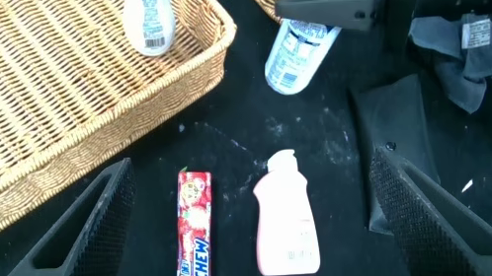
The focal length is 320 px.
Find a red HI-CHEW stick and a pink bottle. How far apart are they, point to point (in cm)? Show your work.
Red HI-CHEW stick: pixel (196, 244), depth ≈ 27.1 cm
Pink bottle: pixel (286, 226), depth ≈ 27.8 cm
Offset across the image ≈ 7.9 cm
Depth offset = 27.8 − 27.1 = 0.7 cm
Distance = √(offset across the image² + depth offset²) = √(7.9² + 0.7²) = 7.9 cm
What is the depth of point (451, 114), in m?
0.38
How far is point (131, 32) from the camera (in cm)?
30.3
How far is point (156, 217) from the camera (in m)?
0.29
